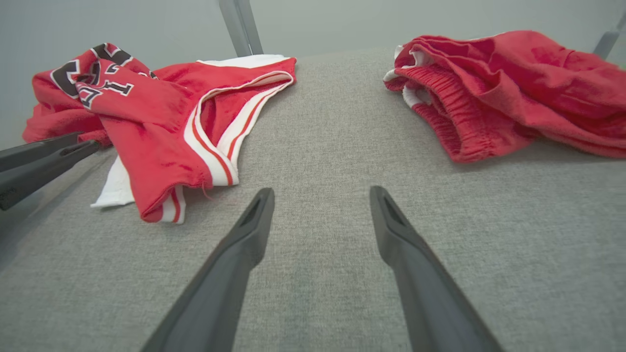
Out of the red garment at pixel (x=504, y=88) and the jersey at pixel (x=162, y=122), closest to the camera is the red garment.
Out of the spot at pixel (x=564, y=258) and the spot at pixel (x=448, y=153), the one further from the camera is the spot at pixel (x=448, y=153).
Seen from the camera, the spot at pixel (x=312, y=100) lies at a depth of 24.3 centimeters.
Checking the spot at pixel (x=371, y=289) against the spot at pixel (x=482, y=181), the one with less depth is the spot at pixel (x=371, y=289).
